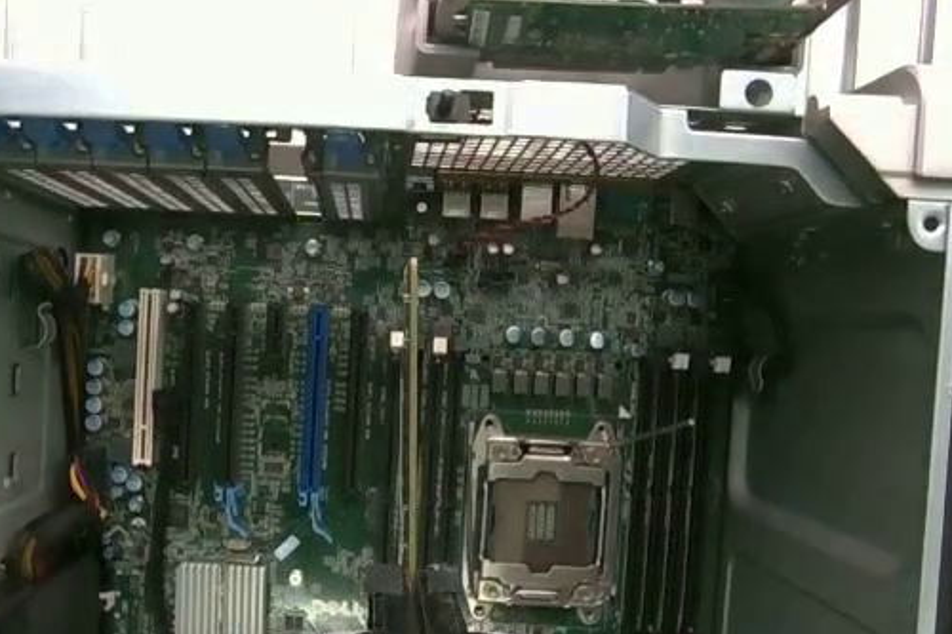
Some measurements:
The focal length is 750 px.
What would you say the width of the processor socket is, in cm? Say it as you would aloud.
Seven centimetres.
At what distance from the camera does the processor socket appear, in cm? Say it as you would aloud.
Thirty-seven centimetres.
